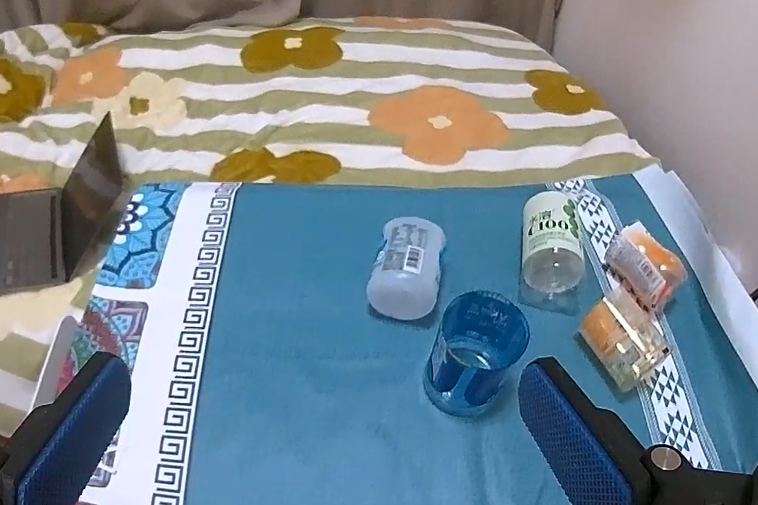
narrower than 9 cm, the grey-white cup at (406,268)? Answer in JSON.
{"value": true}
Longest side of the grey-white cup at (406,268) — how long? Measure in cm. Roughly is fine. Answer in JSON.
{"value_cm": 9}
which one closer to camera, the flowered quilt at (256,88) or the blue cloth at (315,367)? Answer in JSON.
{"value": "blue cloth"}
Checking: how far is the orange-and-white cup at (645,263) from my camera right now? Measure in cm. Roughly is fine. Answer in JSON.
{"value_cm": 38}
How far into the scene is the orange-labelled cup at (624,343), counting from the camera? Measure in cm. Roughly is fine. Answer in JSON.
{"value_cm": 32}
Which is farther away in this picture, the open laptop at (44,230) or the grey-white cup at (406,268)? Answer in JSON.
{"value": "open laptop"}
